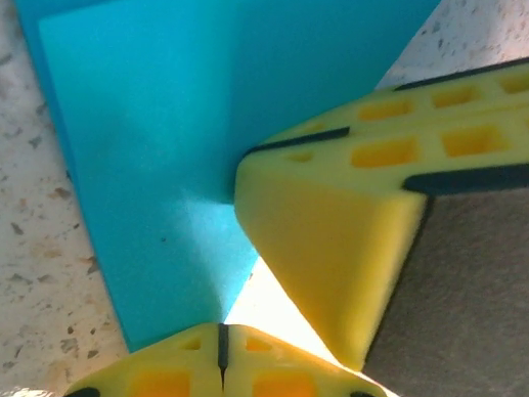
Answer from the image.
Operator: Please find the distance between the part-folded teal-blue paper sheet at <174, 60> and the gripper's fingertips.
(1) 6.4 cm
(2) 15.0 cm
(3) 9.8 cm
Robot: 1
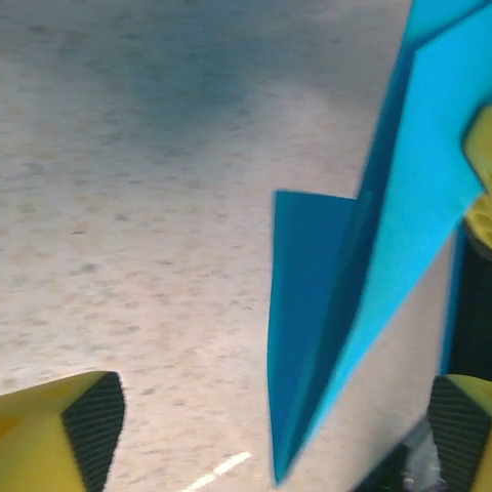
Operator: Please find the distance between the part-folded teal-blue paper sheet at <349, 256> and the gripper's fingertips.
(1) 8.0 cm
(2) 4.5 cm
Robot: 2
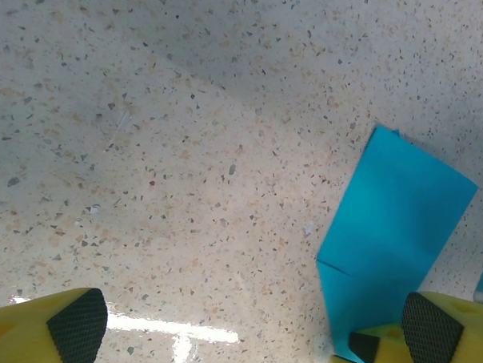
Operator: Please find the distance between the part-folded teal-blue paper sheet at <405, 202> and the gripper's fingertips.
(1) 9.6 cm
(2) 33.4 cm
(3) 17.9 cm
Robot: 3
